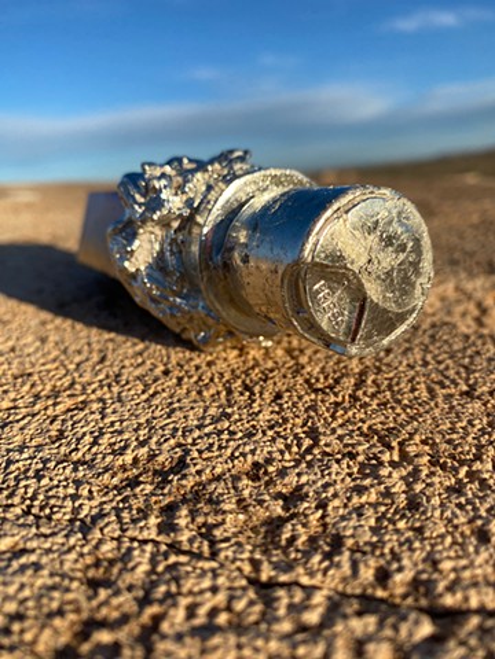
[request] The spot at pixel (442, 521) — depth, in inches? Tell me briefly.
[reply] Somewhere near 4.5 inches.
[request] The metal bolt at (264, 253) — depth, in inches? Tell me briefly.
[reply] Somewhere near 5.4 inches.
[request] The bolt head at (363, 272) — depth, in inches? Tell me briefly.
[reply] Somewhere near 5.2 inches.
